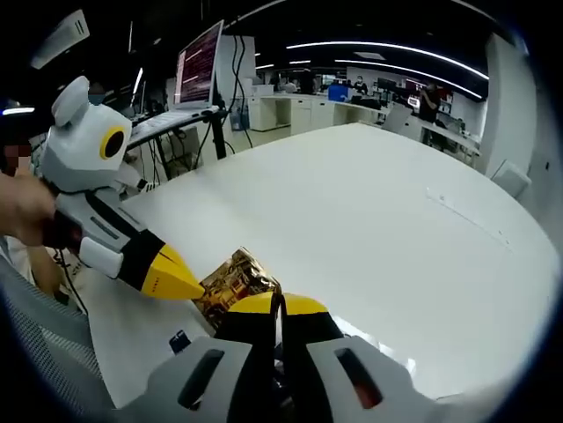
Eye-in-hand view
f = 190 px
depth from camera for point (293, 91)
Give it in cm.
356.4 cm
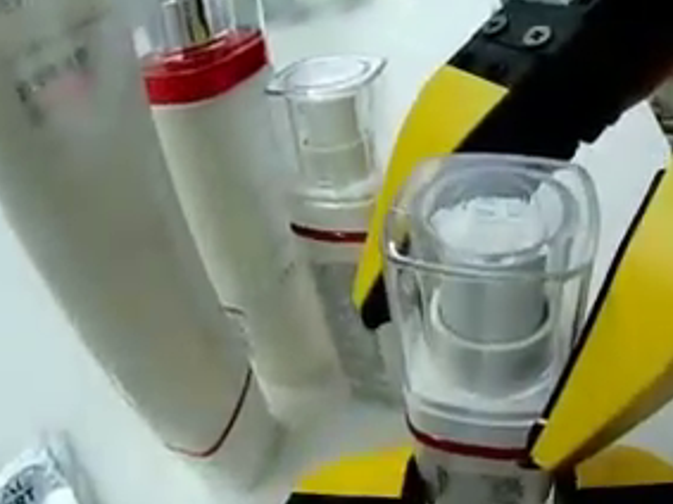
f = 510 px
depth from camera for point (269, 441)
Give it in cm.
17.4 cm
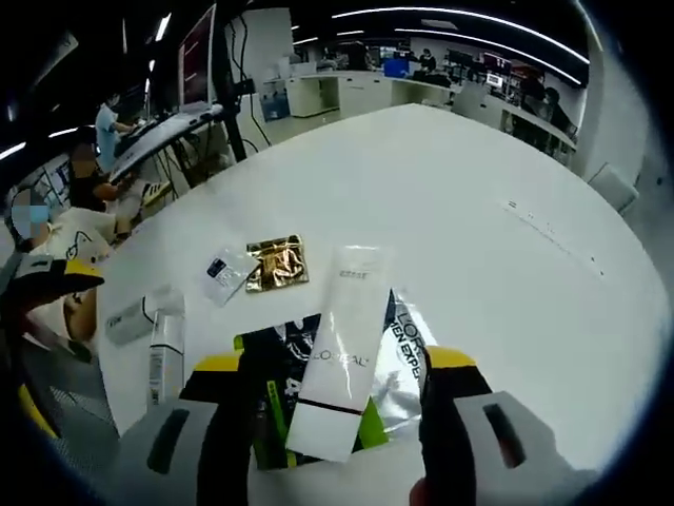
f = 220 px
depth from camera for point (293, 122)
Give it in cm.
297.7 cm
